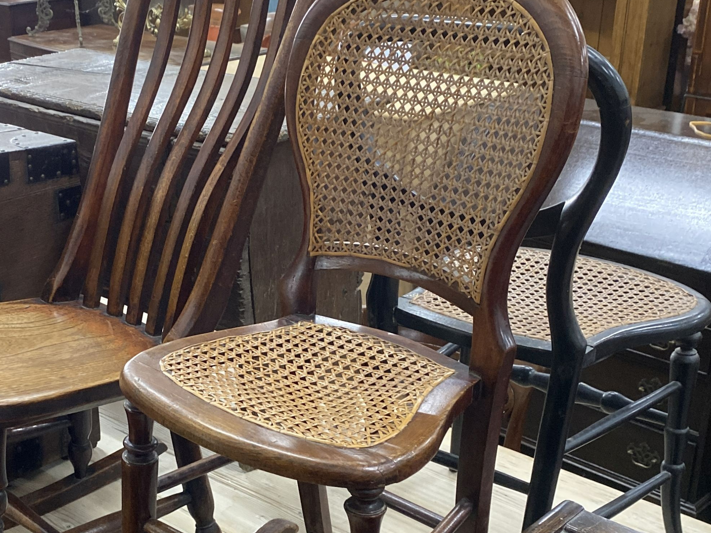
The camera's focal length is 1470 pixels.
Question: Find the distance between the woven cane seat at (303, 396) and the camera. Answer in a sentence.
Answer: The woven cane seat at (303, 396) sits about 159 centimeters away.

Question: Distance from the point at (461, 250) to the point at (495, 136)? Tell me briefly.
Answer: About 14 centimeters apart.

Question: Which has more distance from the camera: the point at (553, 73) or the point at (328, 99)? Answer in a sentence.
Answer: The point at (328, 99), it's more distant.

